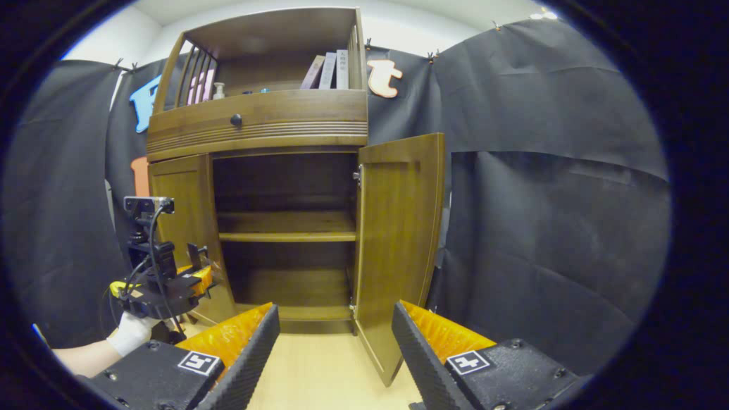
For this image, determine the depth of the brown wooden shoe cabinet located at [258, 126]. Measure in cm. A rough figure will do. 41
For this image, determine the depth of the light wooden floor located at [318, 376]. Measure in cm. A rough figure will do. 40
For this image, determine the depth of pixel [331, 188]. Measure in cm. A rough figure will do. 85
For this image, determine the depth of pixel [504, 259]. Measure in cm. A rough figure will do. 73
For this image, determine the depth of pixel [397, 129]. Measure in cm. A rough figure will do. 106
For this image, determine the depth of pixel [318, 195]. Measure in cm. A rough figure will do. 85
Please report the distance between the lens and pixel [368, 302]. Measure in cm. A rough figure will do. 47
